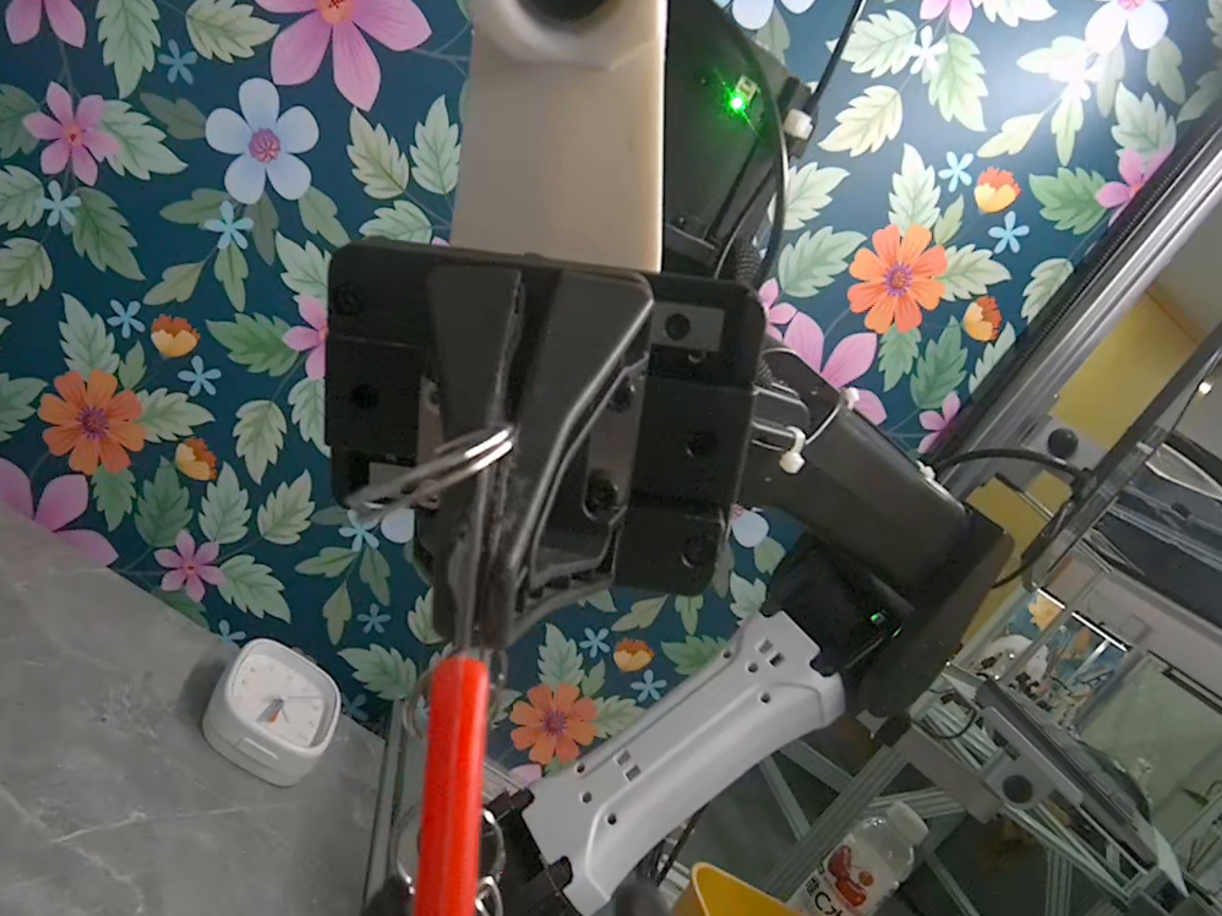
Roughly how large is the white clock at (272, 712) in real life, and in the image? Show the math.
True span ≈ 9.4 cm
Endpoints: (221, 677), (328, 751)
Span in pixels = √((328 − 221)² + (751 − 677)²) = 130 px
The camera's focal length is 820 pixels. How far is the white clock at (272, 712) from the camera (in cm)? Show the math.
Distance = focal length × true span / span in pixels = 820 × 9.4 / 130 = 59.3 cm
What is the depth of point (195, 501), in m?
0.741
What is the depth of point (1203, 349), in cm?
59.3
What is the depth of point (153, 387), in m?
0.712
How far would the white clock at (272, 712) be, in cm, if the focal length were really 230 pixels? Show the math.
Distance = focal length × true span / span in pixels = 230 × 9.4 / 130 = 16.6 cm
